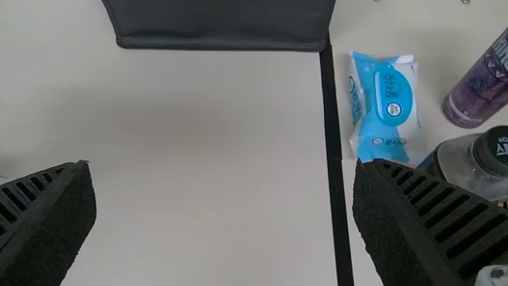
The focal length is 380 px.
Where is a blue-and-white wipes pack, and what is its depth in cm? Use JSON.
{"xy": [388, 132], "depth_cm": 43.5}
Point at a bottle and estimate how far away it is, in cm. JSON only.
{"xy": [483, 163], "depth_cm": 30.4}
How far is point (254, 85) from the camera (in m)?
0.518
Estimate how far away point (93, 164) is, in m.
0.466
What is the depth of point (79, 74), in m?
0.522
